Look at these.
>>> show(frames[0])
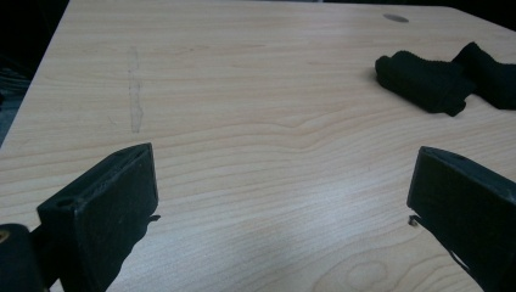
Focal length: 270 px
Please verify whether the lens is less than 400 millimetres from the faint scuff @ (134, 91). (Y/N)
Y.
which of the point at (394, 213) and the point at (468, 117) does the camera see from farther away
point at (468, 117)
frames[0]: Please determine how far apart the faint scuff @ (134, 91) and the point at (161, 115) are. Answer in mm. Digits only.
43
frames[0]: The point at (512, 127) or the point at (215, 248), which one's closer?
point at (215, 248)
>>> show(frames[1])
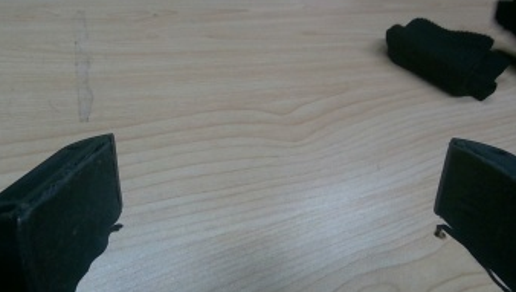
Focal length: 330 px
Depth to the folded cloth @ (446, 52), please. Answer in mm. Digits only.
266
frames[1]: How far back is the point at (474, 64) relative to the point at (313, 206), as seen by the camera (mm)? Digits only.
91
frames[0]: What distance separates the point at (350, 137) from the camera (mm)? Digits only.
219
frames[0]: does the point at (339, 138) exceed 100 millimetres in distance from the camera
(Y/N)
Y.
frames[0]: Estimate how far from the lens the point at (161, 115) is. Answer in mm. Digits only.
211
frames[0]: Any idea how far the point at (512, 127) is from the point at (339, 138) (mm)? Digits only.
192
